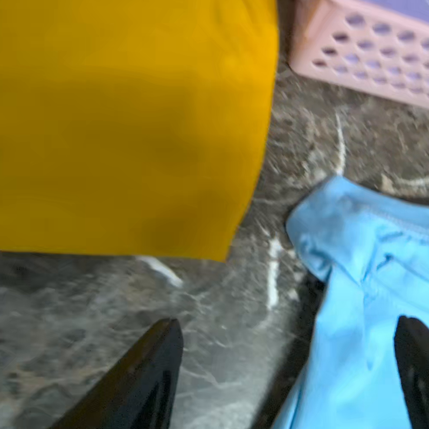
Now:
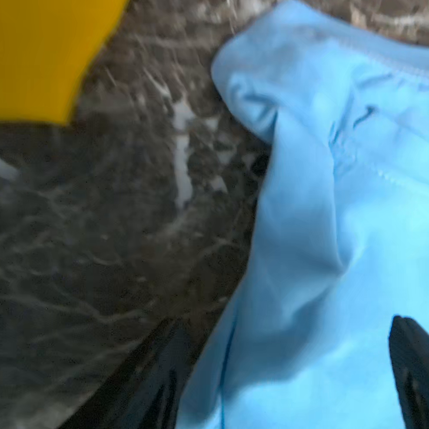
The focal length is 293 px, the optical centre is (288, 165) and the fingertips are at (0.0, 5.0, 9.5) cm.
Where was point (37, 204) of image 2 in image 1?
[190, 303]
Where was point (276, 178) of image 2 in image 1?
[327, 306]
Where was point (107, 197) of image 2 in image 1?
[228, 301]
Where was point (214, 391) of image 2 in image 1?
out of view
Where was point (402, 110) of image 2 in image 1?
[409, 257]
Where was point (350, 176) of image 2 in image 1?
[373, 304]
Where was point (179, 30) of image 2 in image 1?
[277, 194]
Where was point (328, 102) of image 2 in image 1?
[361, 254]
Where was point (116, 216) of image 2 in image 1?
[232, 314]
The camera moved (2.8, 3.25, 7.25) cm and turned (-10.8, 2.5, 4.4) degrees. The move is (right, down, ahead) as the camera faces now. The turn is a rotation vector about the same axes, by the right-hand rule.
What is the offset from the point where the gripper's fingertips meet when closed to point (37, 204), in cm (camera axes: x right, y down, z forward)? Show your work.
Same point in image 1: (190, 303)
Lens distortion: small
Without the rotation = (190, 303) rotated by (10.8, -2.5, -4.4) degrees = (191, 249)
Parallax in x = 191 - 37 = 154 px
Pixels from centre = 191 - 288 = -97 px
Depth = (focal length * move right - pixels from centre * move ahead) / parallax = (293 * 2.8 - (-97) * 7.25) / 154 = (820.4 - (-703.25)) / 154 = 1523.65 / 154 = 9.9 cm
Right of the camera = (x - centre x) * depth / focal length = (37 - 288) * 9.9 / 293 = -8.5 cm
Down from the camera = (y - centre y) * depth / focal length = (204 - 165) * 9.9 / 293 = 1.3 cm
From the fingertips = (right, down, depth) - fingertips = (-8.5, 1.3, 9.9) - (0.0, 5.0, 9.5) = (-8.5, -3.7, 0.4) cm
Between the fingers? no
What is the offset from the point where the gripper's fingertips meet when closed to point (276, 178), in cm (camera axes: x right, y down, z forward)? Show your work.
Same point in image 1: (327, 306)
Lens distortion: small, but non-square pixels can throw off triangulation
Estimated depth ≈ 10.9 cm
Right of the camera = (x - centre x) * depth / focal length = (276 - 288) * 10.9 / 293 = -0.4 cm
Down from the camera = (y - centre y) * depth / focal length = (178 - 165) * 10.9 / 293 = 0.5 cm
From the fingertips = (right, down, depth) - fingertips = (-0.4, 0.5, 10.9) - (0.0, 5.0, 9.5) = (-0.4, -4.5, 1.4) cm
Between the fingers? no
